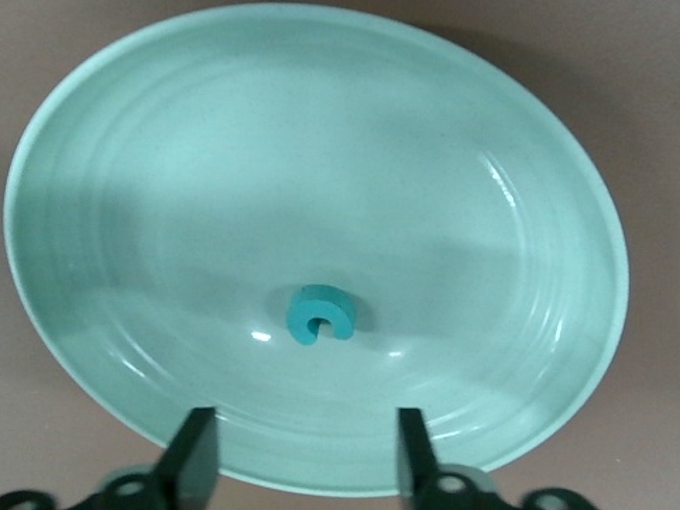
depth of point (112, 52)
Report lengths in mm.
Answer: Roughly 135 mm from the viewpoint.
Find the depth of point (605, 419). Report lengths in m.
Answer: Around 0.229 m.
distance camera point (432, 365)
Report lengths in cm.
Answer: Point (432, 365) sits about 21.1 cm away.
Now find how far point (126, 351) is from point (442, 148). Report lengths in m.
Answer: Straight line: 0.143 m.
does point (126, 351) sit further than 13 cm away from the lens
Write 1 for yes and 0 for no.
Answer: 1
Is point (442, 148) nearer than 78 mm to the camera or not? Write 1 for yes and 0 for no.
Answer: 0
